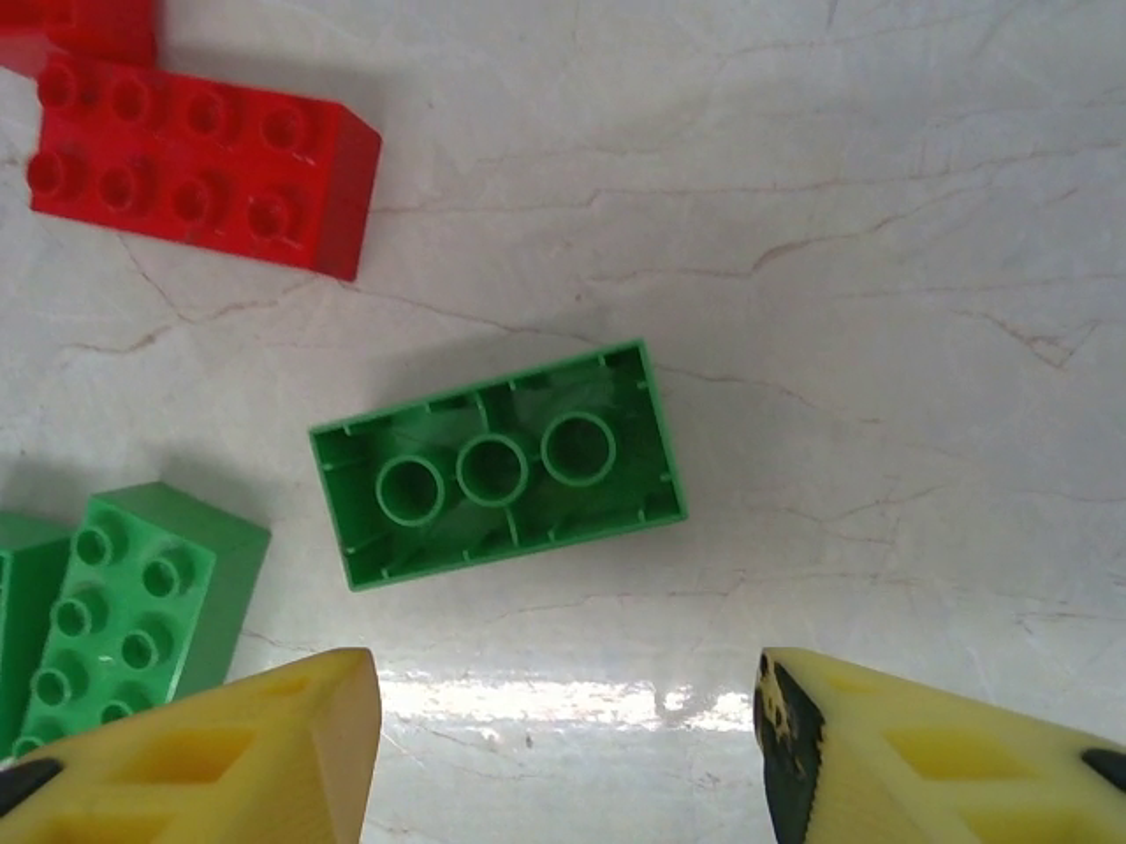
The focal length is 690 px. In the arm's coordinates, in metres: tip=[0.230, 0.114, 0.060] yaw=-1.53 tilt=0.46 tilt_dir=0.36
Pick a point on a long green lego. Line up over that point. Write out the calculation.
Long green lego: at (32, 544)
Where the gripper would land: (603, 588)
Error right in the image ≈ -0.121 m
Error up in the image ≈ 0.010 m
Image right, in the arm's axes = (cos(yaw), sin(yaw)) = (cos(-1.53), sin(-1.53)) = (0.041, -0.999)
Image up, in the arm's axes = (-sin(yaw), cos(yaw)) = (0.999, 0.041)
Move = error right × image right + error up × image up = -0.121 × (0.041, -0.999) + 0.010 × (0.999, 0.041) = (0.005, 0.121) m
Target = tip + move = (0.230, 0.114) + (0.005, 0.121) = (0.235, 0.235) m
Distance to move = √(0.005² + 0.121²) = 0.121 m
Lined up already (within 0.02 m)? 0.121 ≥ 0.02, so no
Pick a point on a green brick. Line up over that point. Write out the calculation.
Green brick: at (541, 458)
Where the gripper would land: (603, 588)
Error right in the image ≈ -0.009 m
Error up in the image ≈ 0.028 m
Image right, in the arm's axes = (cos(yaw), sin(yaw)) = (cos(-1.53), sin(-1.53)) = (0.041, -0.999)
Image up, in the arm's axes = (-sin(yaw), cos(yaw)) = (0.999, 0.041)
Move = error right × image right + error up × image up = -0.009 × (0.041, -0.999) + 0.028 × (0.999, 0.041) = (0.028, 0.010) m
Target = tip + move = (0.230, 0.114) + (0.028, 0.010) = (0.258, 0.124) m
Distance to move = √(0.028² + 0.010²) = 0.030 m
Lined up already (within 0.02 m)? 0.030 ≥ 0.02, so no
